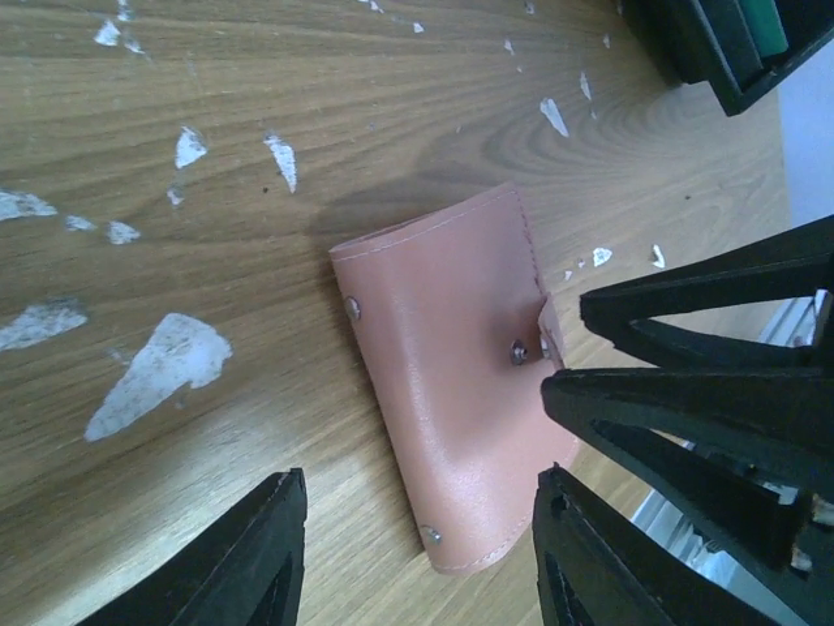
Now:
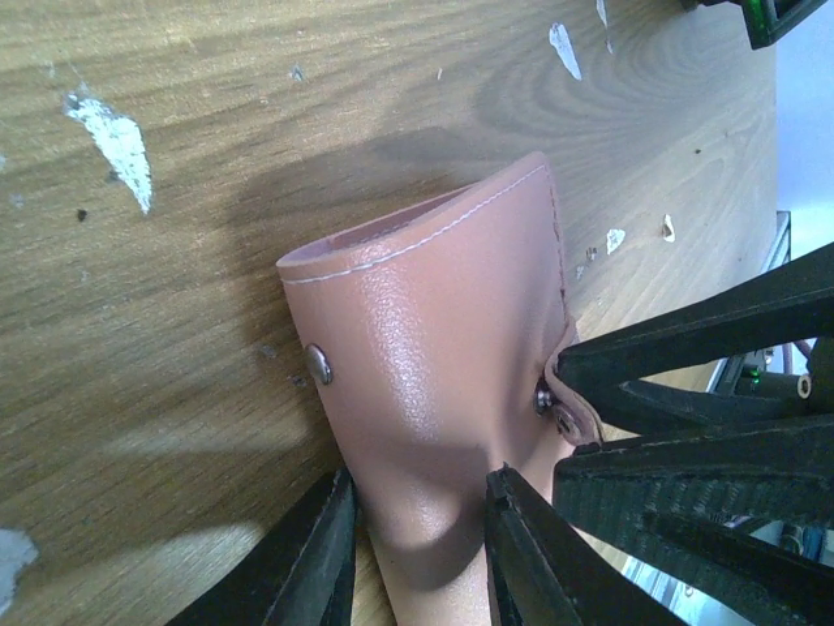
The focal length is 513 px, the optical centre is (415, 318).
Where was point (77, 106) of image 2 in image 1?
[268, 138]
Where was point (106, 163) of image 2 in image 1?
[277, 166]
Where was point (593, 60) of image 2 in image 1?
[579, 123]
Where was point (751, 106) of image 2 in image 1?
[751, 165]
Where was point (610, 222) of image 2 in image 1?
[596, 242]
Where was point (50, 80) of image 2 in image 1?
[259, 126]
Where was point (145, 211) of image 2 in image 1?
[292, 192]
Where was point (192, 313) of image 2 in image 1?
[310, 248]
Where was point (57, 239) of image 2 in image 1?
[254, 200]
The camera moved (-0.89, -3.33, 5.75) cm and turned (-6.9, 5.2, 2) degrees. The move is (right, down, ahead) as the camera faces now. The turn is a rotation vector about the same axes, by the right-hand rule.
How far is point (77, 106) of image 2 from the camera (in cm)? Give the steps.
Same point in image 1: (268, 138)
Lens distortion: small
Without the rotation = (268, 138) rotated by (6.9, -5.2, -2) degrees = (199, 65)
Parallax in x = 199 - 77 = 122 px
Pixels from centre = 199 - 415 = -216 px
Depth = (focal length * move right - pixels from centre * move ahead) / parallax = (513 * (-0.89) - (-216) * 5.75) / 122 = (-456.57 - (-1242)) / 122 = 785.43 / 122 = 6.4 cm
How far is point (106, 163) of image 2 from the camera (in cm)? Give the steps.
Same point in image 1: (277, 166)
Lens distortion: small
Without the rotation = (277, 166) rotated by (6.9, -5.2, -2) degrees = (211, 96)
Parallax in x = 211 - 106 = 105 px
Pixels from centre = 211 - 415 = -204 px
Depth = (focal length * move right - pixels from centre * move ahead) / parallax = (513 * (-0.89) - (-204) * 5.75) / 105 = (-456.57 - (-1173)) / 105 = 716.43 / 105 = 6.8 cm
